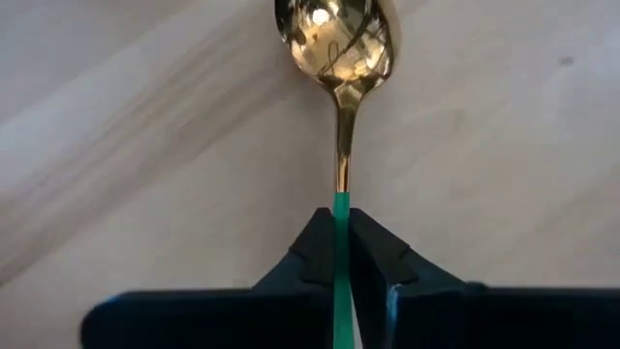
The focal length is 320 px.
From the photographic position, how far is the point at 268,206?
11.3cm

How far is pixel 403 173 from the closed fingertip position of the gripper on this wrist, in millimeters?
32

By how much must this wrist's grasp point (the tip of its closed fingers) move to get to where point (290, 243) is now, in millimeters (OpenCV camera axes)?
(-17, 7, 5)

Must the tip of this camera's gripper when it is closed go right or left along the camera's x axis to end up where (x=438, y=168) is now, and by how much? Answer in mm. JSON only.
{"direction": "right", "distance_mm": 38}

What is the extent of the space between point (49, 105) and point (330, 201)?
102mm

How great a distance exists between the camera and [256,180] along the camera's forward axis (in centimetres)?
11.3

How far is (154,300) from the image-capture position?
0.034 m

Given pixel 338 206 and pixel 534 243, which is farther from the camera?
pixel 534 243

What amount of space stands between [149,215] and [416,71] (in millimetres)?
109

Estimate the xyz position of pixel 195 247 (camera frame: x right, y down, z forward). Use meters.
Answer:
(-0.040, 0.026, 0.112)

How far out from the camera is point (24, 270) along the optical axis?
10.7 centimetres

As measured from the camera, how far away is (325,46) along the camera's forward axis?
0.094m

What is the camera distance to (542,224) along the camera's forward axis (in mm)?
122

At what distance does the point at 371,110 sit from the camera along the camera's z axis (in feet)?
0.378

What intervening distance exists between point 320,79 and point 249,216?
0.174 ft

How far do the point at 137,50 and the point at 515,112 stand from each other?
0.462ft

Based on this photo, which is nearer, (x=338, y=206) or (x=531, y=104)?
(x=338, y=206)

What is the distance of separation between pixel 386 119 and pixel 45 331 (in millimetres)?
141

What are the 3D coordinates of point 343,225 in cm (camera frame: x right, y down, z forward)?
(1.1, 1.6, 9.7)

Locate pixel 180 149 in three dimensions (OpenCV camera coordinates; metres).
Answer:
(-0.045, -0.008, 0.110)

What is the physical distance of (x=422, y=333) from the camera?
4.9cm

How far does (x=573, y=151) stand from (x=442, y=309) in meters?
0.119

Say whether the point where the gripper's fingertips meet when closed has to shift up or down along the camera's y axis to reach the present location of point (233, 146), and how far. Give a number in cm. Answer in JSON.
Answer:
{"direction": "up", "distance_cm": 2.8}

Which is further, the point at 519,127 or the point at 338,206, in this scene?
the point at 519,127

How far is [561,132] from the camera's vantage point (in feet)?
0.399
